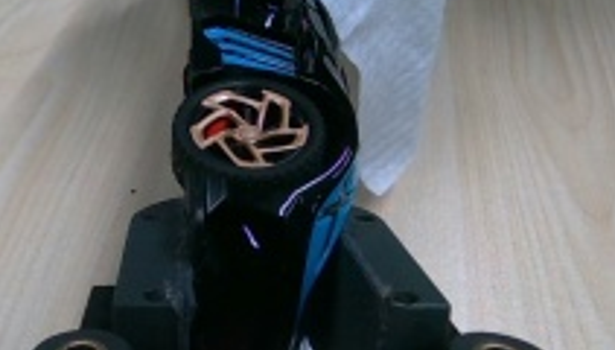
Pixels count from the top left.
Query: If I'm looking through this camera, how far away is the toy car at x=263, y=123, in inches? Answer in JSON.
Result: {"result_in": 3.1}
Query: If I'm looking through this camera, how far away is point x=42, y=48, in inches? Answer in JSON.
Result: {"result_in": 7.9}
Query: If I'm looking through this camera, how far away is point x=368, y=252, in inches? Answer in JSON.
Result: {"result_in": 3.3}
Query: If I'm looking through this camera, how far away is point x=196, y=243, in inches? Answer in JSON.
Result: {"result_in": 2.9}
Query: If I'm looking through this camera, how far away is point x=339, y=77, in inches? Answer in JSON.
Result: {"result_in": 3.4}
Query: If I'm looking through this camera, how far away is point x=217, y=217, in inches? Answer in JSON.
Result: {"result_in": 2.8}
